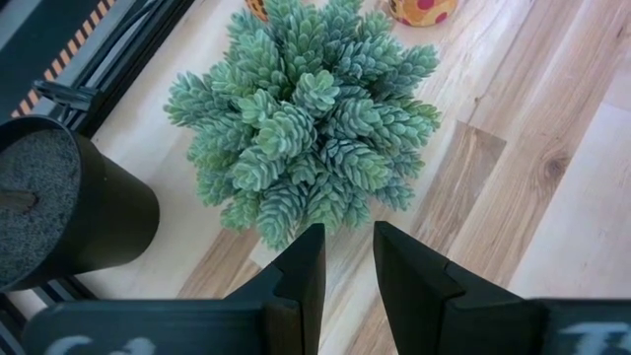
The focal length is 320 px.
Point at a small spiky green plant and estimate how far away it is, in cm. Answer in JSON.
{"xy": [310, 121], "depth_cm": 14.4}
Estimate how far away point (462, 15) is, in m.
0.29
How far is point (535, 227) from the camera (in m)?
0.23
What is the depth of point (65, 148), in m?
0.23
